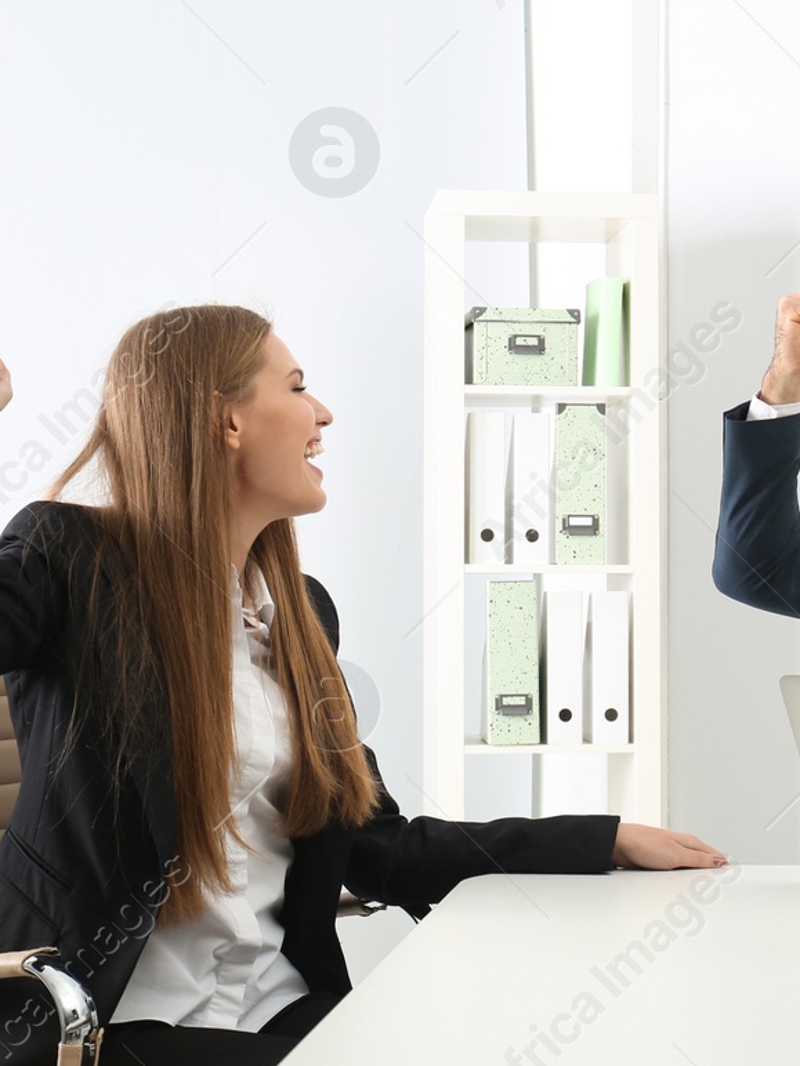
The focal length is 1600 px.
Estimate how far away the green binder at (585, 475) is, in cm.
343.4
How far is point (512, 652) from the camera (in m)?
3.39
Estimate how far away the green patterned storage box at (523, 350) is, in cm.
346.1
